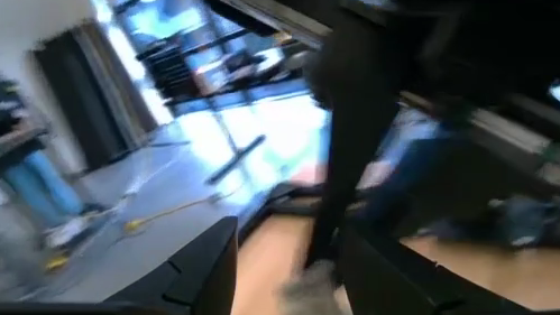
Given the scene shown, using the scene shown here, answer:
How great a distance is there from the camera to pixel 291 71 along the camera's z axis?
1.982 m

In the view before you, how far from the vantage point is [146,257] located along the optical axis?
102.42 inches

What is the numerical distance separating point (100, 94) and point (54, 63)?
25.51 inches

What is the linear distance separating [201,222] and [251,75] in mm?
1178

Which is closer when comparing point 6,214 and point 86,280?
point 86,280

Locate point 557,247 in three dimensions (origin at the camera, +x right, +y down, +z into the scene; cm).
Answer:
(31.2, 10.2, 42.0)

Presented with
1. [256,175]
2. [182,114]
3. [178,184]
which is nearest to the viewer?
[256,175]

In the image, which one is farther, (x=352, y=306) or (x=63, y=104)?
(x=63, y=104)

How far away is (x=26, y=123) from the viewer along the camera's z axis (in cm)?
299.7

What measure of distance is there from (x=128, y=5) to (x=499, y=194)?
5043 mm

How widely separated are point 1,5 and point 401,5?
17.037 ft

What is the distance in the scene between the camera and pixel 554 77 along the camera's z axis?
9.6 centimetres

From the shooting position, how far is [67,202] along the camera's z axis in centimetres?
351.7

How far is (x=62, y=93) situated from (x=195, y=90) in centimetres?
307.9

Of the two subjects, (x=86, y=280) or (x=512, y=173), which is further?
(x=86, y=280)

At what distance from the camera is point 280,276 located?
1.816 ft

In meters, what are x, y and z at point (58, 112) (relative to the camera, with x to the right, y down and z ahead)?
(-2.889, -0.587, 4.576)

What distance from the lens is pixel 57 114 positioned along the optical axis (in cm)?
455.9

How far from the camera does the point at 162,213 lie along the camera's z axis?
3.123m

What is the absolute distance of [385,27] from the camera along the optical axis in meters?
0.105

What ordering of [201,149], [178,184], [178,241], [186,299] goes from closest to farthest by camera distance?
[186,299], [178,241], [178,184], [201,149]

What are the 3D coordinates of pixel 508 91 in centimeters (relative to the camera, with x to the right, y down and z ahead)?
(6.0, -1.7, 10.0)

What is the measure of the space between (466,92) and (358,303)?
6.3 centimetres
